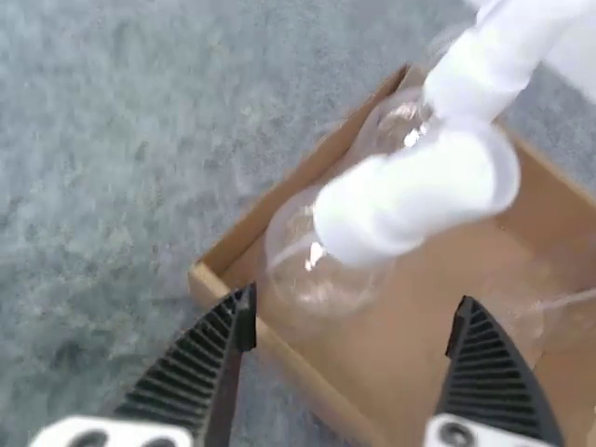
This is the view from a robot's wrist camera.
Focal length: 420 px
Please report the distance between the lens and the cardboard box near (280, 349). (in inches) approx. 6 inches
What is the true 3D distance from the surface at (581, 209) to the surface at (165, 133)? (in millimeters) approx. 222 millimeters
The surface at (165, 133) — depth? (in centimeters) approx. 23 centimeters
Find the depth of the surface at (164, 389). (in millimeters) approx. 88 millimeters
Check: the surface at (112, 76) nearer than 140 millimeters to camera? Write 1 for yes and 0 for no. 0
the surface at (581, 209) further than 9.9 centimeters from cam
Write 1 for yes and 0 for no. 1
